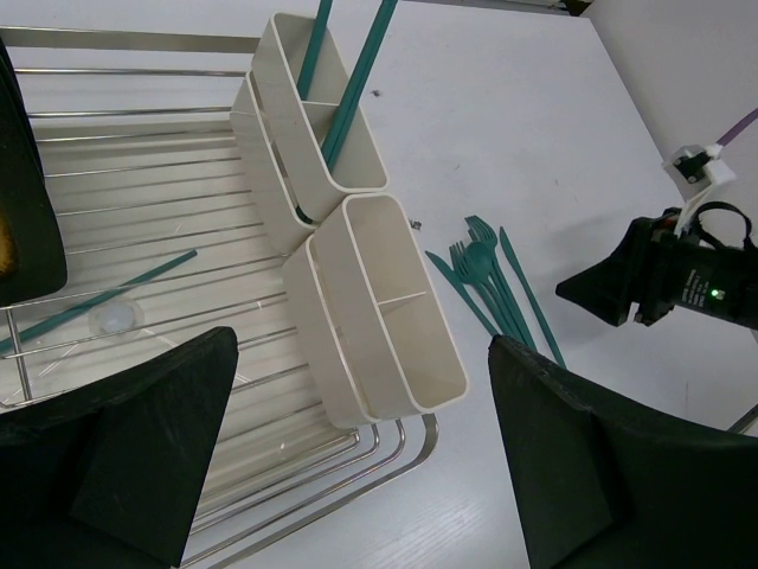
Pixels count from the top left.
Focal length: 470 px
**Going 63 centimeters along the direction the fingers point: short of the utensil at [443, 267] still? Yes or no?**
No.

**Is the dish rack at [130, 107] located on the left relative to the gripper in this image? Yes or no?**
Yes.

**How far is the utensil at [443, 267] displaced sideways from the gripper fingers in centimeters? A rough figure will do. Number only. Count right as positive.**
+7

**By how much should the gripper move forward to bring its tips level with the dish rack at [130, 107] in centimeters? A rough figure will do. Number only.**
30

